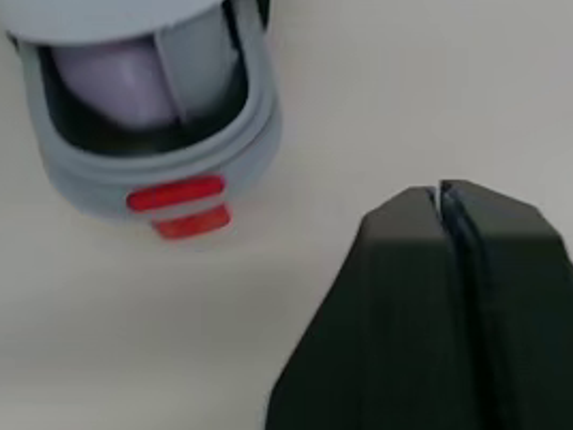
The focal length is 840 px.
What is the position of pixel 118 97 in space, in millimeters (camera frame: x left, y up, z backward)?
(30, 21, -152)

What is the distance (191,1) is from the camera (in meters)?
0.140

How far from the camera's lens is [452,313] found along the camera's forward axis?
2.69 inches

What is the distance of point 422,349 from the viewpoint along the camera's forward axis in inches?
2.54

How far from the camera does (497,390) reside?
6.2cm

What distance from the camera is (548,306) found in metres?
0.066

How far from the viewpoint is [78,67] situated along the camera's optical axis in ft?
0.492

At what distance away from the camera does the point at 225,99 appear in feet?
0.516

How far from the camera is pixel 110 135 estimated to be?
156 millimetres

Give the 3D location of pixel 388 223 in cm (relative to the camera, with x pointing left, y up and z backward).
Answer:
(-1.0, -0.1, -8.0)

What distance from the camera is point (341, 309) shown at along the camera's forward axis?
0.072 metres
